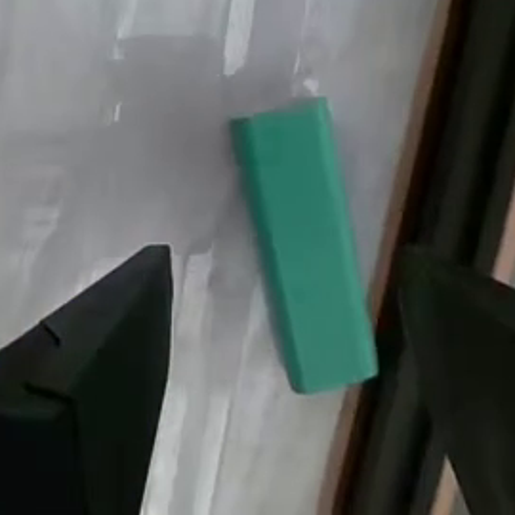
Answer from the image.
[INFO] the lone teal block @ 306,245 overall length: 8.0 centimeters
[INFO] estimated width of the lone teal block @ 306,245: 2.6 centimeters
